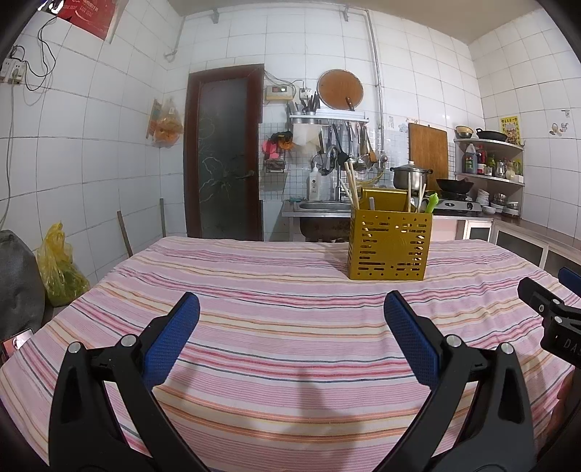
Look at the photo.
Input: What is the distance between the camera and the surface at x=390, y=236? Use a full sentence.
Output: From the lens, the surface at x=390, y=236 is about 0.367 m away.
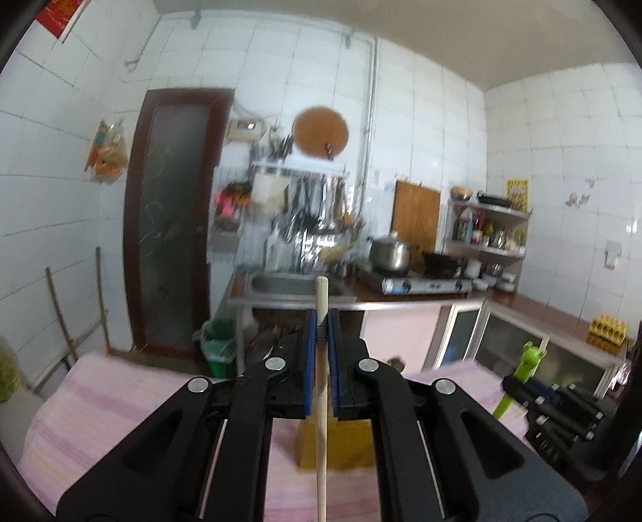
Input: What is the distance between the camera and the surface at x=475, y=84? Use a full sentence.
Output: From the lens, the surface at x=475, y=84 is about 1.712 m away.
